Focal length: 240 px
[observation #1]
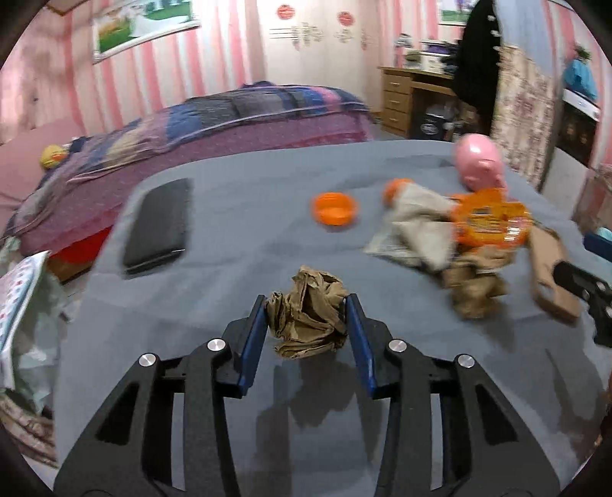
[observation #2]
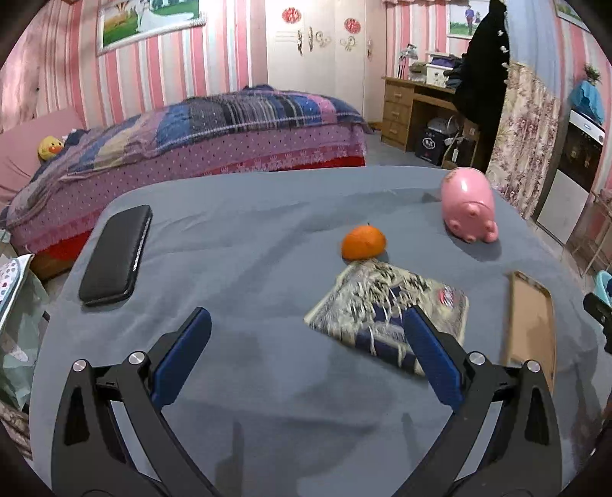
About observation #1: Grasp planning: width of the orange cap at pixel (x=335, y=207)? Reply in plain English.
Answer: Just about 48 mm.
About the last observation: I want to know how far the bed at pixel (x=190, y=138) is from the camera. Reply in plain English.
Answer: About 824 mm from the camera.
